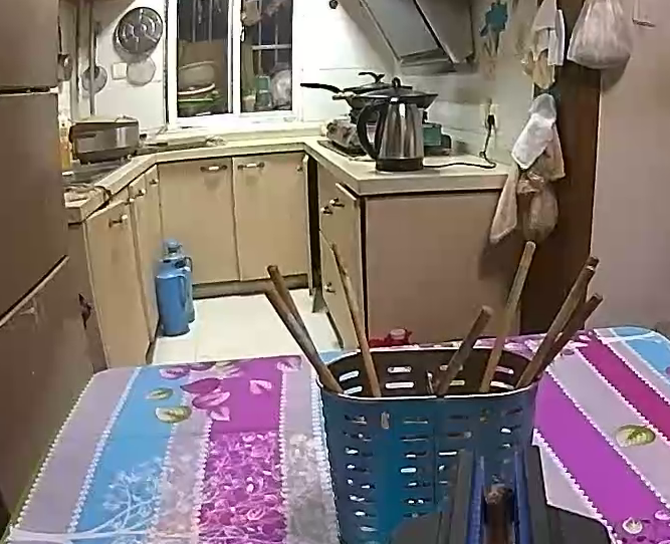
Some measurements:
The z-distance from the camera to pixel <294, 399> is 0.7 m.
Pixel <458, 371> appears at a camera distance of 0.5 m.
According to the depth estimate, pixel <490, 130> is 2.2 m from the camera.
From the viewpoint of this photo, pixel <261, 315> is 3.0 m away.
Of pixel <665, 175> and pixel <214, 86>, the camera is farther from pixel <214, 86>.
